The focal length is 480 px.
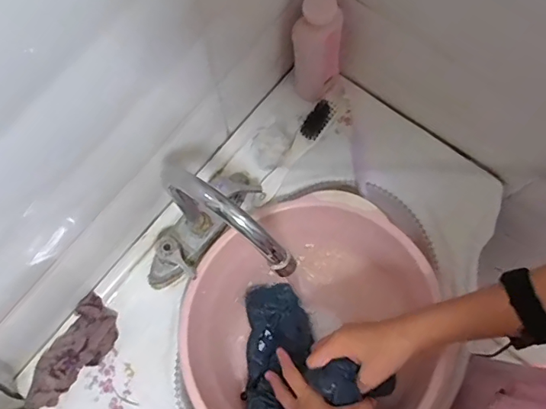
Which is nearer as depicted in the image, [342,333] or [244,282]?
[342,333]

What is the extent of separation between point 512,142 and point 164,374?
20.73 inches

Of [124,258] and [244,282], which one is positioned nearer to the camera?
[124,258]

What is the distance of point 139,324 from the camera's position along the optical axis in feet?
2.046

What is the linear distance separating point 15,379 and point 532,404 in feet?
1.937

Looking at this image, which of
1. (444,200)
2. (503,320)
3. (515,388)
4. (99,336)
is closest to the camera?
(503,320)

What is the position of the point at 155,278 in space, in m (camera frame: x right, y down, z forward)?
(-0.153, 0.096, 0.627)

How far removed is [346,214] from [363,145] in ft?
0.459

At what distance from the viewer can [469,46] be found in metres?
0.532

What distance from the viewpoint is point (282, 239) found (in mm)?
702

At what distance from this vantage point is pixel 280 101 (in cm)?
71.2

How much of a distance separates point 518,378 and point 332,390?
0.203m

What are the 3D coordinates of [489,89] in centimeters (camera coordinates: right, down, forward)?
(25.4, -13.5, 56.1)

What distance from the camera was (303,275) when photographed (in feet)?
2.318

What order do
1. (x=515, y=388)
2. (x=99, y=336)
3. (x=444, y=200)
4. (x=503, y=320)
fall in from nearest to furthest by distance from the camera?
(x=503, y=320)
(x=515, y=388)
(x=99, y=336)
(x=444, y=200)

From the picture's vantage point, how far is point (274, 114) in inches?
27.85

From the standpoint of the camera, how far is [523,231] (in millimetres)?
804

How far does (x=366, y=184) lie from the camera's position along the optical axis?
2.267 feet

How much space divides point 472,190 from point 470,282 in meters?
0.136

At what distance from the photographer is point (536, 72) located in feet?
1.638

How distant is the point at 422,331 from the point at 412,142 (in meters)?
0.322

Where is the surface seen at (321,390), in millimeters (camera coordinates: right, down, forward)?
(52, 199, 513)

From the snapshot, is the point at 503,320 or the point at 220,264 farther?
the point at 220,264
